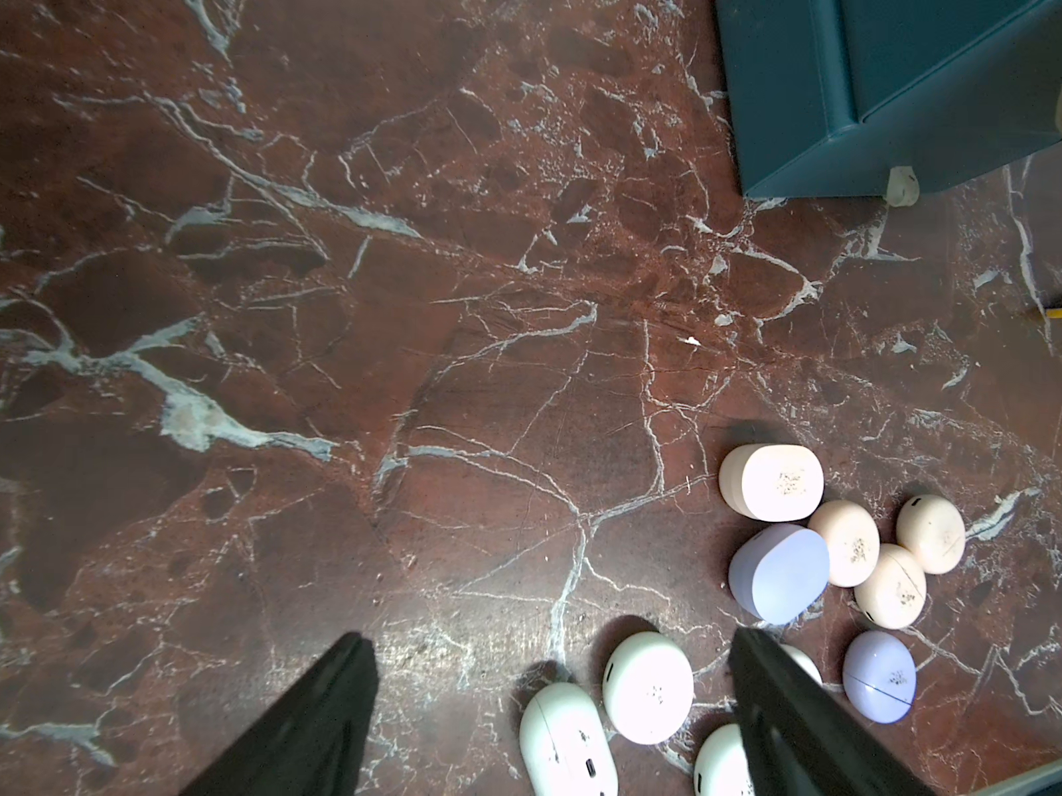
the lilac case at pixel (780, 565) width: 0.06 metres.
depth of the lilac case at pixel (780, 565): 0.25 metres.
